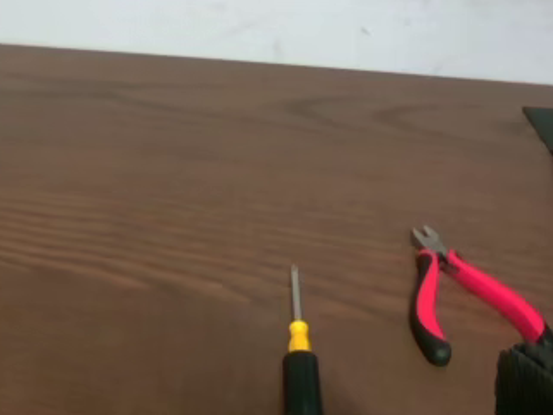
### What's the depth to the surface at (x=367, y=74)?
60.5 centimetres

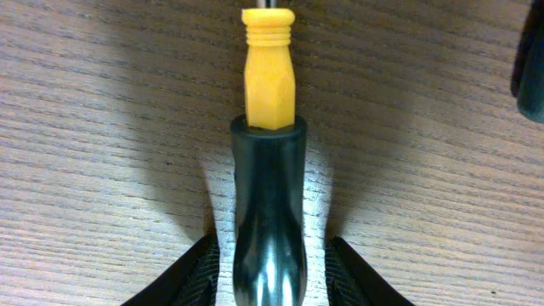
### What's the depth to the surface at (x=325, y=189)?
8.5 centimetres

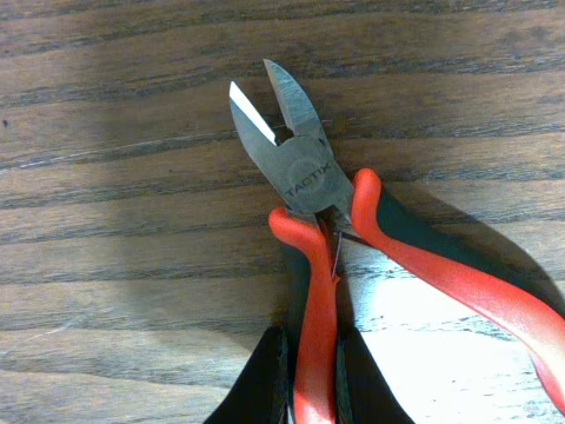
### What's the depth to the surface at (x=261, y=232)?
8.9 centimetres

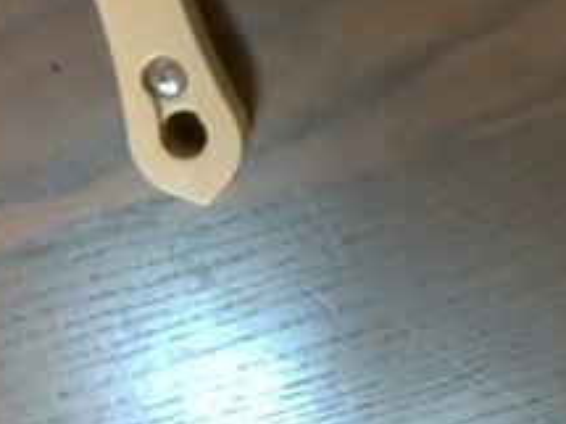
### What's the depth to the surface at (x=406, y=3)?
19.5 centimetres

